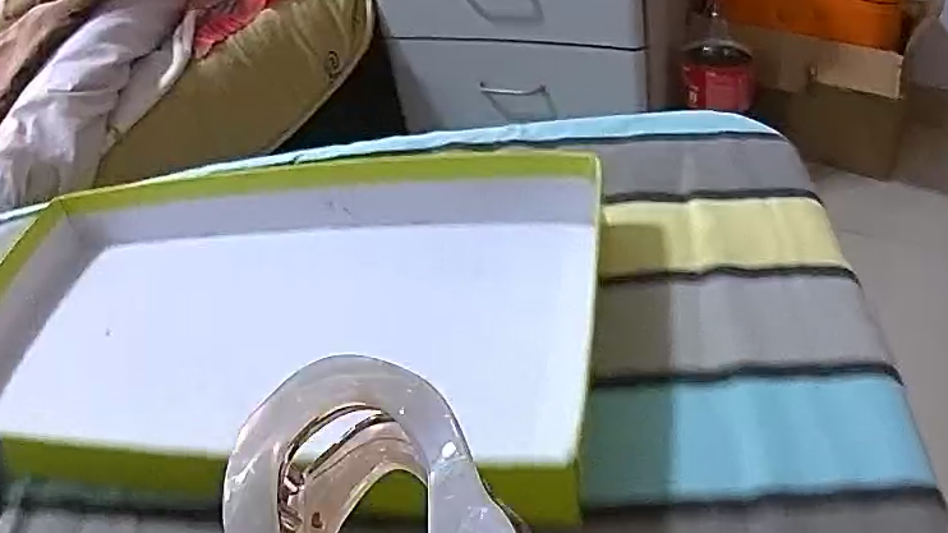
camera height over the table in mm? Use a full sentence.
The lens's height over the table is 201mm.
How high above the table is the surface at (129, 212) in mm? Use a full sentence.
The surface at (129, 212) is 18mm above the table.
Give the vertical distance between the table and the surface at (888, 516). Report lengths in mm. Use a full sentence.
Relative to the table, the height of the surface at (888, 516) is 0mm.
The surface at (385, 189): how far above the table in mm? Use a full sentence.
Measured up from the table, the surface at (385, 189) is at 19mm.
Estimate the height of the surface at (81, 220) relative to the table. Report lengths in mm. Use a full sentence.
Measured up from the table, the surface at (81, 220) is at 17mm.
